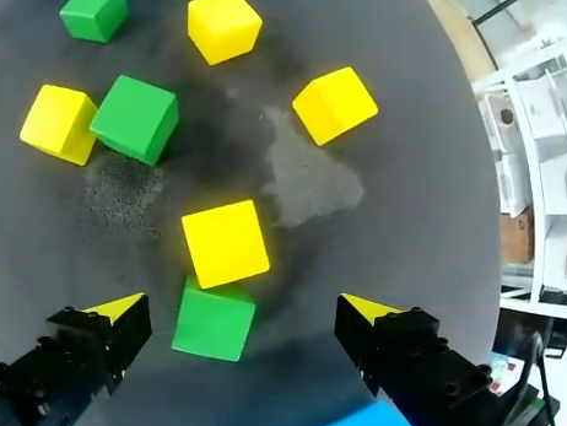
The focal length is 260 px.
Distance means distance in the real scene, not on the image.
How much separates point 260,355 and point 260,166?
10.2cm

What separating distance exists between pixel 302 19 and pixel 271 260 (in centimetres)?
16.1

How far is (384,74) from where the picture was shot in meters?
0.161

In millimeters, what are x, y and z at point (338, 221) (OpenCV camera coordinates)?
(30, 5, 143)

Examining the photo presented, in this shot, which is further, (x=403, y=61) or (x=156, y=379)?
(x=403, y=61)

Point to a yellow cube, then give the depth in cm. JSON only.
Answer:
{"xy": [226, 243], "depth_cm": 9.5}

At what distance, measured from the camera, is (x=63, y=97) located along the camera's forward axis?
0.075 meters

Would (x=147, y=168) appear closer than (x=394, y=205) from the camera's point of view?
Yes

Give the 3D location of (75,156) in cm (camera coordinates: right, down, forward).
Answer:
(-9.7, -2.7, 9.1)

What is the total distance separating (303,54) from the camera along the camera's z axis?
5.59 inches

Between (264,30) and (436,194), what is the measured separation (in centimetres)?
16.4

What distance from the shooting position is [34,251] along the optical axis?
0.091 meters

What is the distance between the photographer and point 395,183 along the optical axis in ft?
0.514

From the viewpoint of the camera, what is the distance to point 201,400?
0.378ft

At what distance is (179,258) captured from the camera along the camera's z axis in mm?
117

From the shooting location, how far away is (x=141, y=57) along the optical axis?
0.113 metres

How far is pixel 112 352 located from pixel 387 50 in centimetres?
24.5

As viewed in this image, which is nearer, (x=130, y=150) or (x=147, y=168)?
(x=130, y=150)
